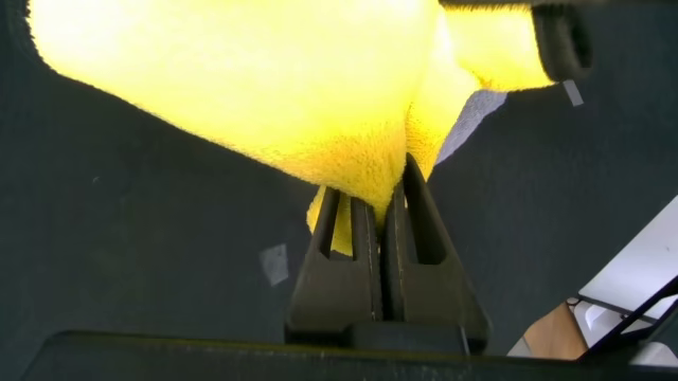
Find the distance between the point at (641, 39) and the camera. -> 0.369 m.
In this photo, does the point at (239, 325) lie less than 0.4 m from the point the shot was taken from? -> Yes.
